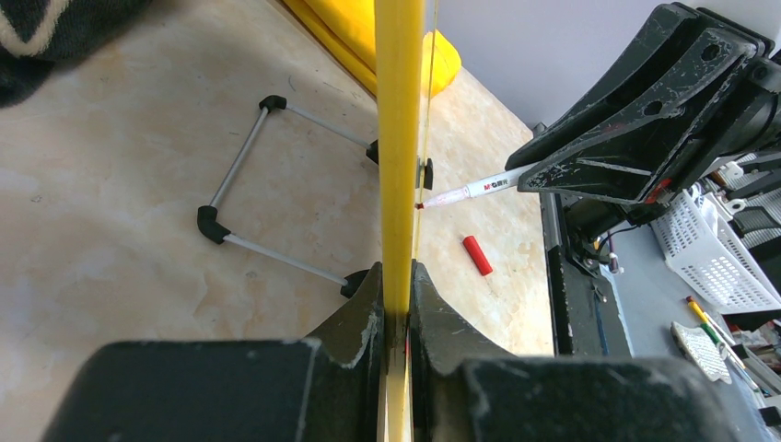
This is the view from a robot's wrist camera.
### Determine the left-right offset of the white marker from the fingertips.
6.4 cm to the right.

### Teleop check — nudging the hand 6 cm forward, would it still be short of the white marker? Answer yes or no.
Yes.

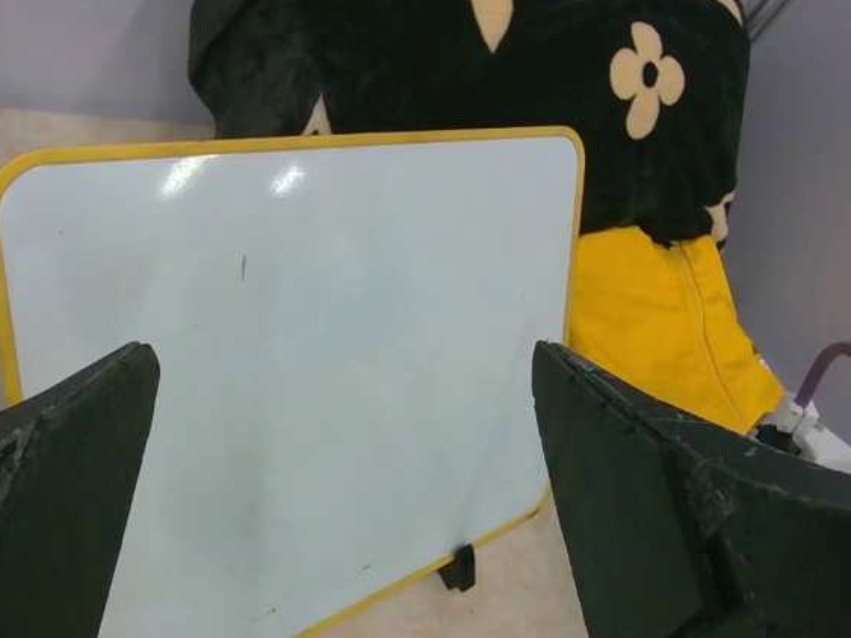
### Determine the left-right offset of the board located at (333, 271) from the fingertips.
0.5 cm to the left.

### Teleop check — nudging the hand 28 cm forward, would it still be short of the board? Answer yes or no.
No.

